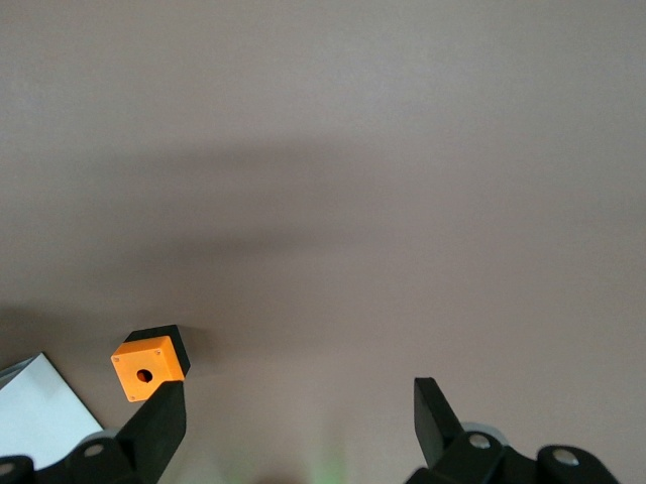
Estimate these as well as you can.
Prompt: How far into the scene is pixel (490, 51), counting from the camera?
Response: 470 mm

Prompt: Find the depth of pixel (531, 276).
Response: 569 mm

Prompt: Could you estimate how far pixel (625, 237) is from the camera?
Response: 553 mm

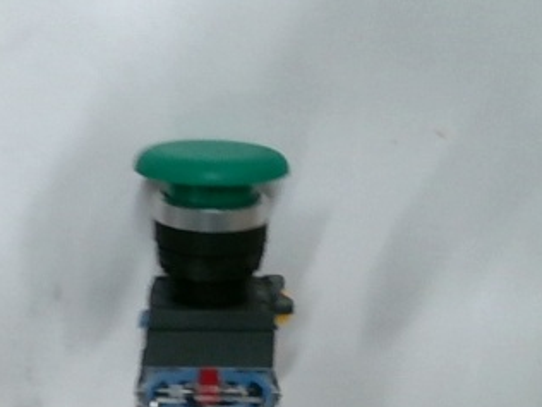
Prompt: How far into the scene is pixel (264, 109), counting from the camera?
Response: 224 mm

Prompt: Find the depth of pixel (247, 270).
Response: 199 mm

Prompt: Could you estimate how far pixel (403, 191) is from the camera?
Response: 235 mm

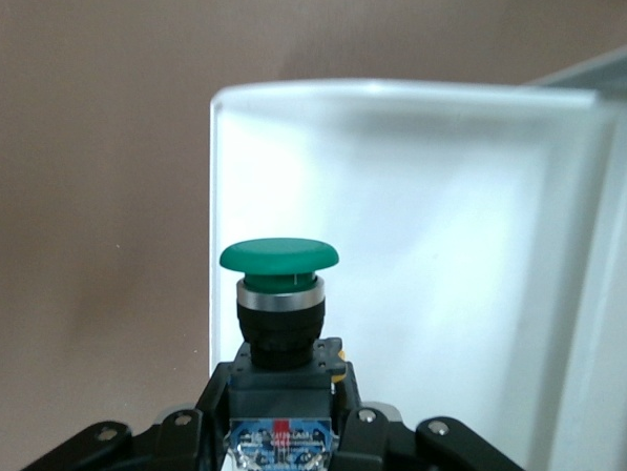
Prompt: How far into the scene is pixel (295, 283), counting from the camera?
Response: 136 mm

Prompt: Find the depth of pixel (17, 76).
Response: 298 mm

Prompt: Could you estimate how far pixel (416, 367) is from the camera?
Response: 305 mm

